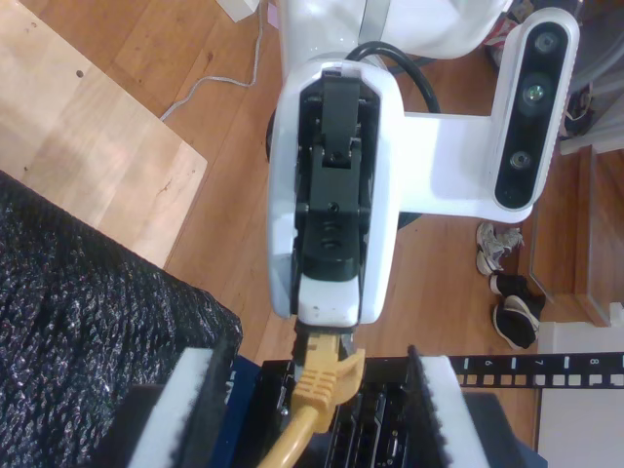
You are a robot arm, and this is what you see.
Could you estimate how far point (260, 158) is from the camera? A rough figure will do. Around 1958 millimeters.
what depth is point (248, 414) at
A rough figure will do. I'd estimate 692 millimeters.
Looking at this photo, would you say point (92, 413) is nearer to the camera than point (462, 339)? yep
